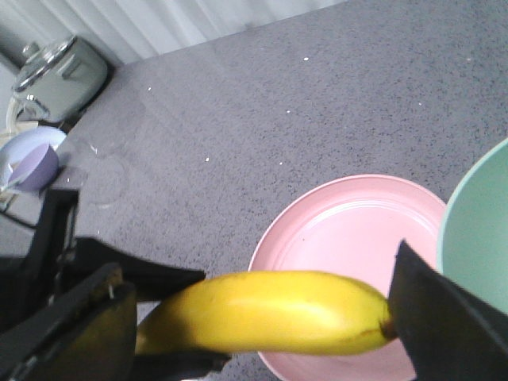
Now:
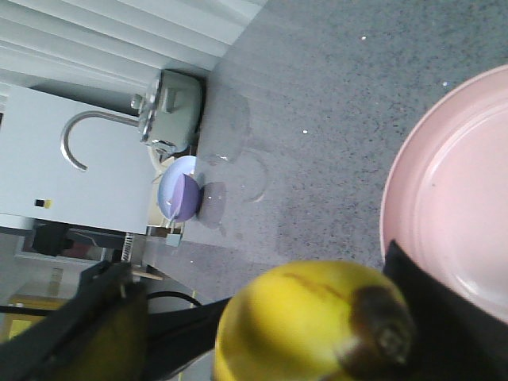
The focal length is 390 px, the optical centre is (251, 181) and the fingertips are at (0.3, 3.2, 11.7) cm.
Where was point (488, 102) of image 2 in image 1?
[362, 195]
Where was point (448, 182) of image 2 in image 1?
[314, 240]
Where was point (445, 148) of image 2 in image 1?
[322, 216]
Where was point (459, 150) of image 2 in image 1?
[331, 221]
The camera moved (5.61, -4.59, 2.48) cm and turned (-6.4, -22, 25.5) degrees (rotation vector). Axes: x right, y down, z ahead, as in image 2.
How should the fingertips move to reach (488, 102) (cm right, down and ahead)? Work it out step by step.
In image 1: (362, 195)
Lens distortion: small
With the camera's turn undone = (362, 195) rotated by (6.4, 22, -25.5) degrees = (534, 52)
Shift in y = 52 - 102 = -50 px
Pixels from centre = 52 - 181 = -129 px
Depth = (focal length × move down - pixels from centre × move ahead) / shift = (390 × (-4.59) - (-129) × 2.48) / (-50) = (-1790.1 - (-319.92)) / (-50) = -1470.18 / (-50) = 29.4 cm
Right of the camera ≈ 17.7 cm
Down from the camera ≈ -5.9 cm
Offset = (right, down, depth) - fingertips = (17.7, -5.9, 29.4) - (0.3, 3.2, 11.7) = (17.4, -9.1, 17.7) cm
Between the fingers? no
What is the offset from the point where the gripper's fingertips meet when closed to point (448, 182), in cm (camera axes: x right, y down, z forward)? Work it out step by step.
In image 1: (314, 240)
Lens distortion: small
With the camera's turn undone = (314, 240) rotated by (6.4, 22, -25.5) degrees = (494, 128)
Shift in y = 128 - 182 = -54 px
Pixels from centre = 128 - 181 = -53 px
Depth = (focal length × move down - pixels from centre × move ahead) / shift = (390 × (-4.59) - (-53) × 2.48) / (-54) = (-1790.1 - (-131.44)) / (-54) = -1658.66 / (-54) = 30.7 cm
Right of the camera ≈ 15.3 cm
Down from the camera ≈ 0.1 cm
Offset = (right, down, depth) - fingertips = (15.3, 0.1, 30.7) - (0.3, 3.2, 11.7) = (15.0, -3.1, 19.0) cm
Between the fingers? no
